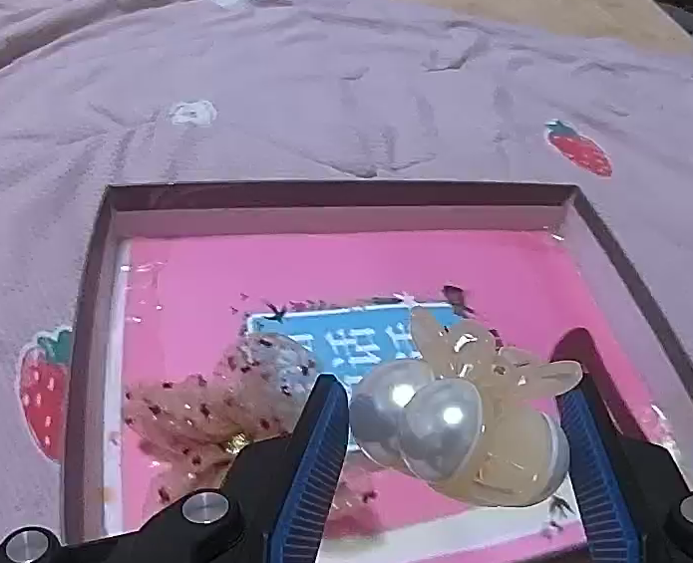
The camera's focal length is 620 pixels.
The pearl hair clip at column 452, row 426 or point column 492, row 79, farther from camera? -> point column 492, row 79
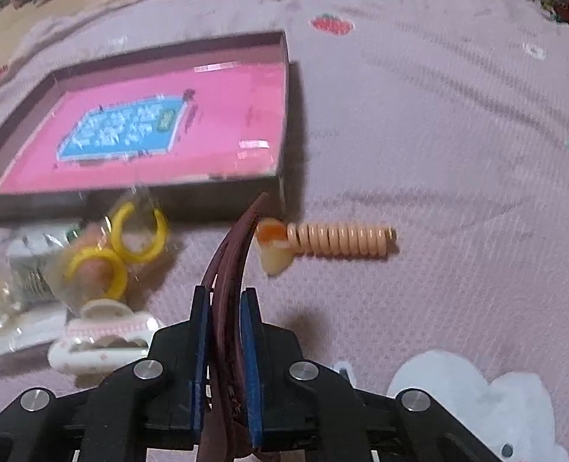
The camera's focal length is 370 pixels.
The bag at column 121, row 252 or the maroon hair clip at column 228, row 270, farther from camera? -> bag
